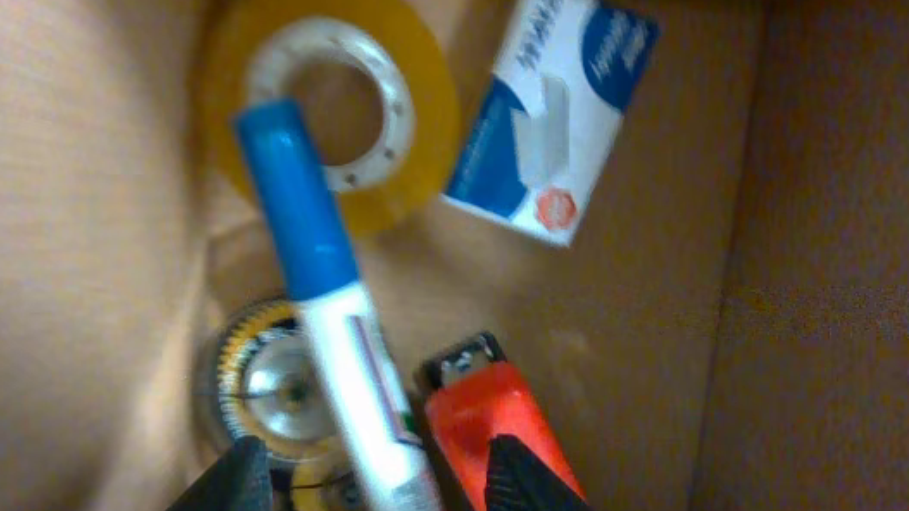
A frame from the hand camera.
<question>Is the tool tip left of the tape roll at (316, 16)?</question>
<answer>No</answer>
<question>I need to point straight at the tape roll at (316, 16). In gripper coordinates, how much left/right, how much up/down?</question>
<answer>You'd move 0.5 in left and 2.7 in up.</answer>
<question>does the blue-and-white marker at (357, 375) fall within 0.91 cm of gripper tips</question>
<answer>No</answer>
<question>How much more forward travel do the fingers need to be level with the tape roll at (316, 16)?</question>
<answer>Close to 2.4 in.</answer>
